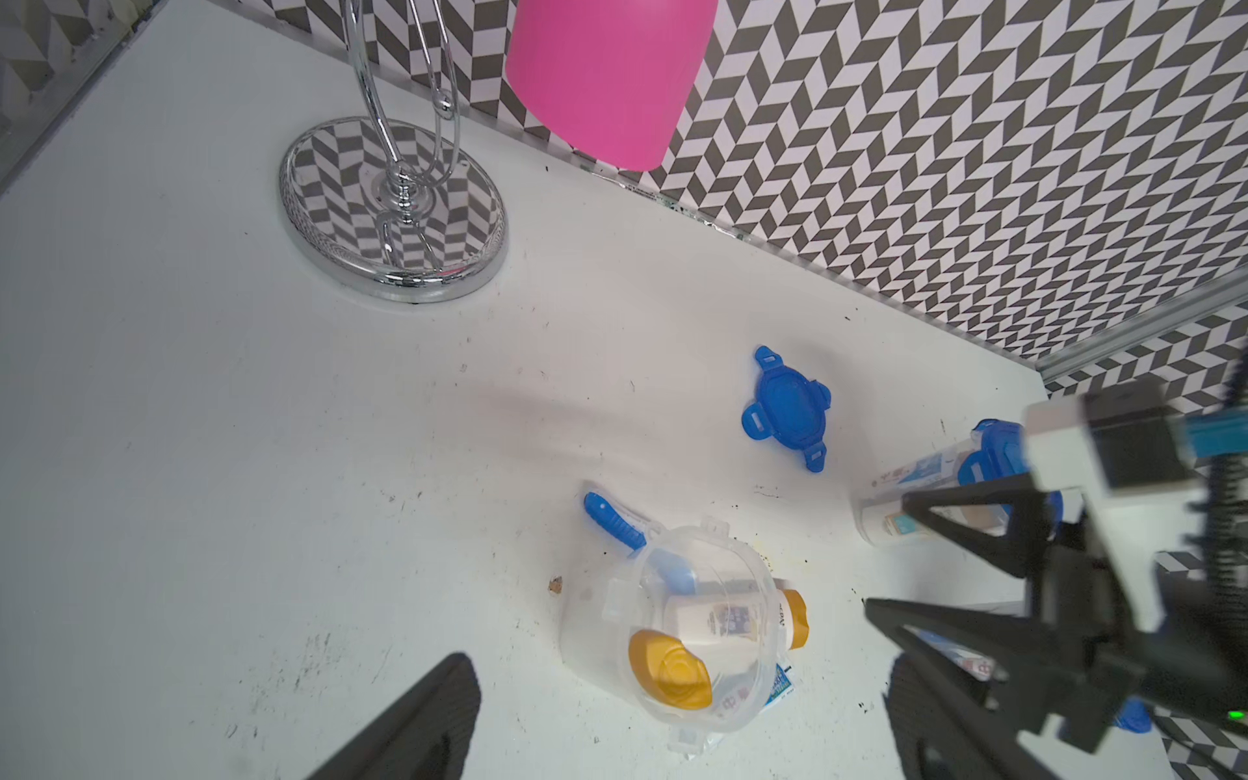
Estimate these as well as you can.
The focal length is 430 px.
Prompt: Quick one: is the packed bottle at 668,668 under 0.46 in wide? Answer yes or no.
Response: no

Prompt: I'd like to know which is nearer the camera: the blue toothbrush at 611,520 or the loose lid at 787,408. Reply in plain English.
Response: Between the blue toothbrush at 611,520 and the loose lid at 787,408, the lens is nearest to the blue toothbrush.

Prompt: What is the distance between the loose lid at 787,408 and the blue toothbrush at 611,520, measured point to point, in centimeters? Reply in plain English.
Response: The distance separating the loose lid at 787,408 and the blue toothbrush at 611,520 is roughly 22.0 cm.

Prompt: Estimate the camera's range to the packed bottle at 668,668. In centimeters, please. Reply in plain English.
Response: The distance between the lens and the packed bottle at 668,668 is 19.1 cm.

